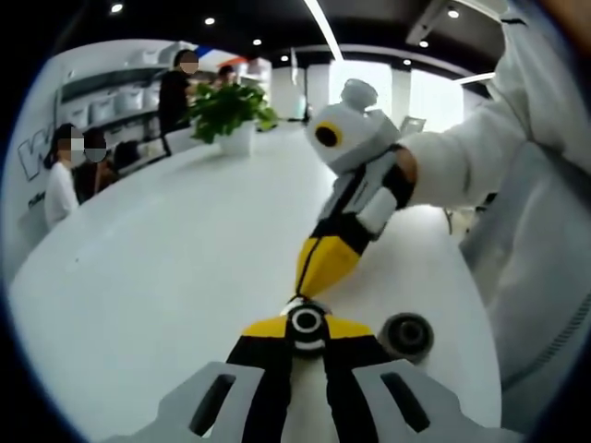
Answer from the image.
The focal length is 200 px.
Distance of the potted plant at <229, 111> relative to point <189, 334> in cm? Number only.
65.1
How far is the metal wheel at <307, 321> away from point <246, 167> in cm? Number only.
48.3
Tell which is farther away: the potted plant at <229, 111> or the metal wheel at <307, 321>.
potted plant
Please report the distance between the lens and point <317, 185>. In cm, please. Number only.
37.9
Depth to point <221, 203>, please. In cm, please. Number only.
31.9
Which of point <189, 334> and point <357, 63> is the camera farther from?
point <357, 63>
Distance of point <264, 226> from the lens in cm? Number only.
25.5
